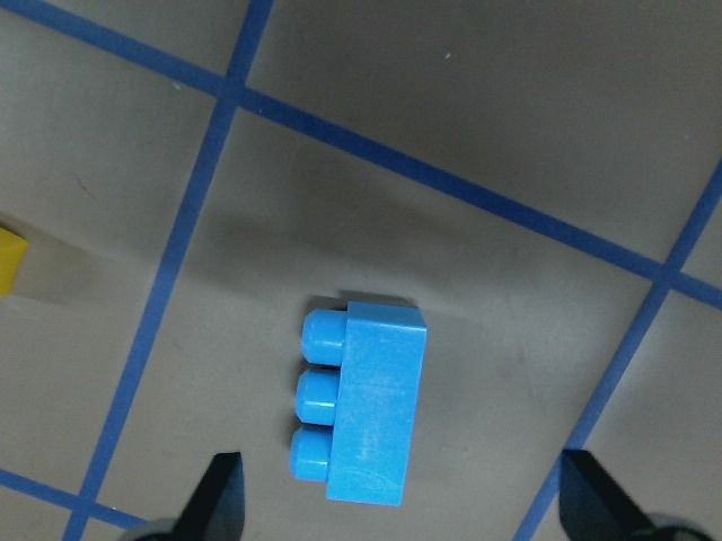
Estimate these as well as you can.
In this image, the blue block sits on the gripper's left.
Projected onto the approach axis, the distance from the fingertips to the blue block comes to 0.081 m.
